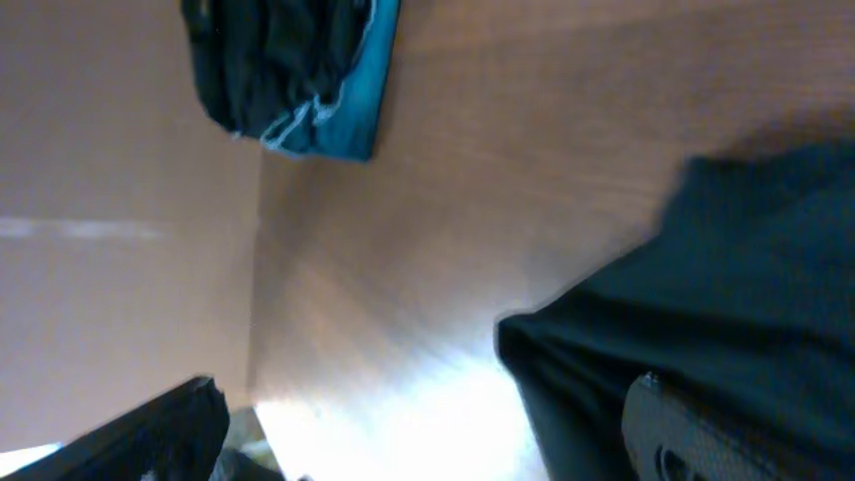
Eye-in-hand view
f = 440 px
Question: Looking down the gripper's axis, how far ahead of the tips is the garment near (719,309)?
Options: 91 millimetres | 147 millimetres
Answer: 91 millimetres

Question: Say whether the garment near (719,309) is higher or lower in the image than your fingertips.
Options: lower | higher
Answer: higher

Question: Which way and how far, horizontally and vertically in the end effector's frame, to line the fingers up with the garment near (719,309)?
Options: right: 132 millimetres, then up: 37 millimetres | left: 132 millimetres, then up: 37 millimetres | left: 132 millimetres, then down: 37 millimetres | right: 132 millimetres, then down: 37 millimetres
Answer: right: 132 millimetres, then down: 37 millimetres

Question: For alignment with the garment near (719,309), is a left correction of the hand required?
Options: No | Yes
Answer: No

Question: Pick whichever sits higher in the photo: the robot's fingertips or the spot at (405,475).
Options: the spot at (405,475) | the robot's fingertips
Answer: the robot's fingertips

